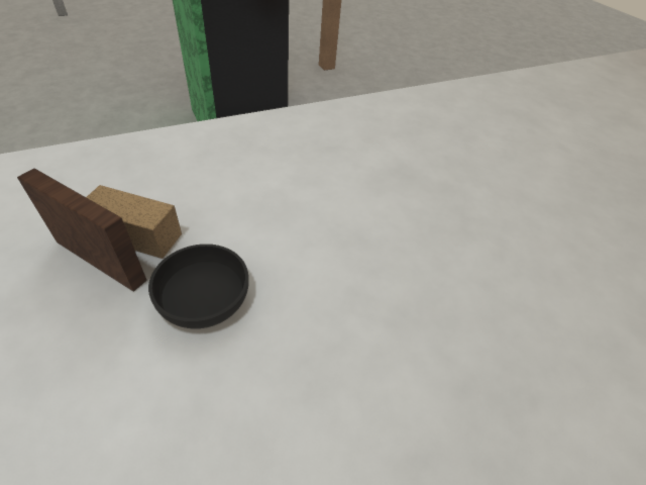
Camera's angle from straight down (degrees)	43°
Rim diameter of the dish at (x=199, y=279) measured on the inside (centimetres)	8.2cm
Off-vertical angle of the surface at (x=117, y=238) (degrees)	0°
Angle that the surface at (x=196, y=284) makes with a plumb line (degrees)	90°
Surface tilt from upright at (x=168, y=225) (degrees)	0°
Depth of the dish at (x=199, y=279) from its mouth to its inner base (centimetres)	1.9cm
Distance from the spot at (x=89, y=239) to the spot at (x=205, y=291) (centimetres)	10.9cm
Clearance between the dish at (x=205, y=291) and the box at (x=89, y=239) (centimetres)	1.3cm
